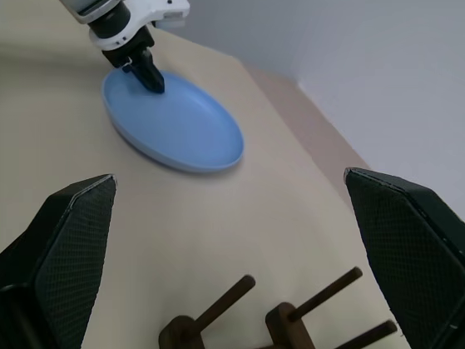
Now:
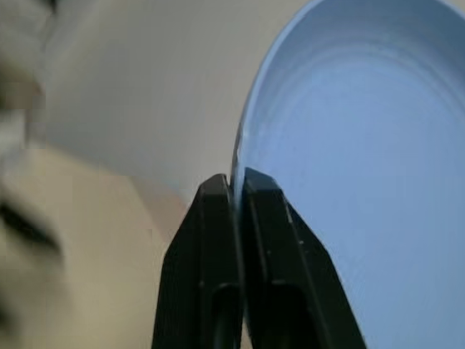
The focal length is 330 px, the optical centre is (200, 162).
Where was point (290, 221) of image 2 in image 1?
on the gripper
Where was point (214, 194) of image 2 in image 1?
on the gripper
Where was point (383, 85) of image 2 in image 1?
out of view
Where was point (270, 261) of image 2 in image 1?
on the gripper
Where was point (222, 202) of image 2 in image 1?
on the gripper
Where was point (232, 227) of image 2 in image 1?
on the gripper
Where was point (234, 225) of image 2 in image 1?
on the gripper
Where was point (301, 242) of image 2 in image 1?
on the gripper
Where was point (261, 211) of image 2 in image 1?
on the gripper
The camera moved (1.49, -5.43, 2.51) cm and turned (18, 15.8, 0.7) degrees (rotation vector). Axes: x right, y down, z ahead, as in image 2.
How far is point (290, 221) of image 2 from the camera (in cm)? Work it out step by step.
Same point in image 1: it moves with the camera, so can't triangulate
Depth ≈ 6.9 cm
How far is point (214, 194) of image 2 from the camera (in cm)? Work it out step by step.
Same point in image 1: it moves with the camera, so can't triangulate
Depth ≈ 7.5 cm
